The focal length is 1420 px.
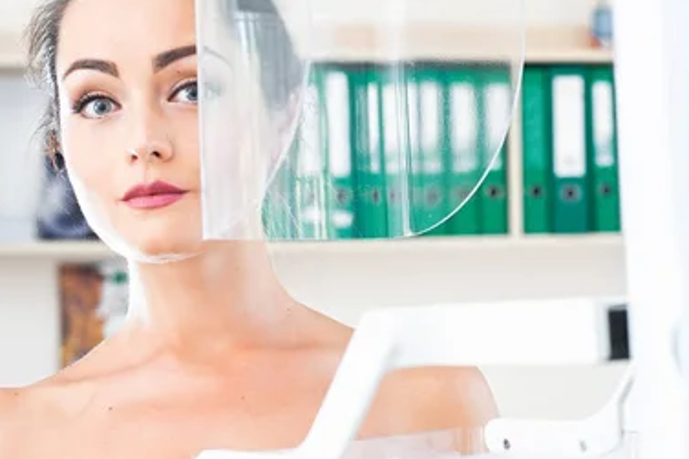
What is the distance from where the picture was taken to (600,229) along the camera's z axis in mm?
3138

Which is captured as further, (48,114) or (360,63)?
(48,114)

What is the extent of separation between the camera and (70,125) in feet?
4.97

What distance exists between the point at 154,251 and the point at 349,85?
443 millimetres

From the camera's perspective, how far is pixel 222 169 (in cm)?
108

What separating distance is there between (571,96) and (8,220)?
4.09ft

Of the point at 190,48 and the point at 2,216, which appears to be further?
the point at 2,216

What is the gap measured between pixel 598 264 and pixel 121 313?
1.13m

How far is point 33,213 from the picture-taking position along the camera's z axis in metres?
3.11

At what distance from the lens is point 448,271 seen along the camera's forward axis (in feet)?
10.9

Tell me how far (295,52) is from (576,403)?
7.79ft

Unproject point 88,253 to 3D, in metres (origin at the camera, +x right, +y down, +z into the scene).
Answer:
(-0.56, 0.05, 3.14)

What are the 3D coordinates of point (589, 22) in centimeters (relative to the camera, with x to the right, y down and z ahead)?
(58, -49, 335)

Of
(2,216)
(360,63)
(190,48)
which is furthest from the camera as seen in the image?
(2,216)

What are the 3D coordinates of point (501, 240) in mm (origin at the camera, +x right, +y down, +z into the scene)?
(344, 24, 3102)

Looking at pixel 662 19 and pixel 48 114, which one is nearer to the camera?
pixel 662 19

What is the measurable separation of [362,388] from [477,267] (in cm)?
258

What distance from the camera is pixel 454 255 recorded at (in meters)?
3.34

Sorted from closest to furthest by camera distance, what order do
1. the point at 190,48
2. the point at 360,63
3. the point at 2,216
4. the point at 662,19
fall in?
the point at 662,19
the point at 360,63
the point at 190,48
the point at 2,216

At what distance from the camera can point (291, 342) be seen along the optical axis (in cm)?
152

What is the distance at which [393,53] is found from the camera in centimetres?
112

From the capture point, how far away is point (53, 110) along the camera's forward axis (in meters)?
1.61

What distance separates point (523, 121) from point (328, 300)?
0.62 metres
